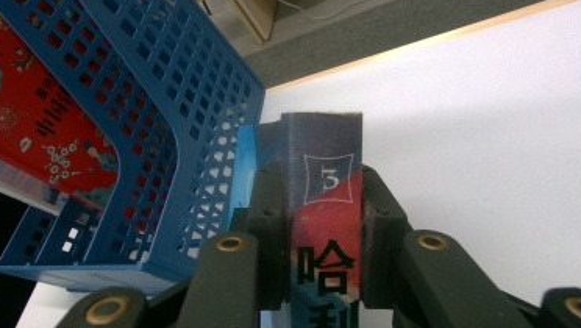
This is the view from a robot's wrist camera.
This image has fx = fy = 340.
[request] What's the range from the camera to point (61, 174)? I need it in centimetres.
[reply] 29.9 centimetres
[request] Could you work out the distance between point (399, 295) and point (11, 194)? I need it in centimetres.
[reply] 38.8 centimetres
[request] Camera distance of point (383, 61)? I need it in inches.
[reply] 14.2 inches
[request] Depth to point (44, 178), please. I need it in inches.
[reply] 11.3 inches
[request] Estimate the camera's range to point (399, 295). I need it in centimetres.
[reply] 7.4 centimetres
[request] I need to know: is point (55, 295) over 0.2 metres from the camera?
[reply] Yep
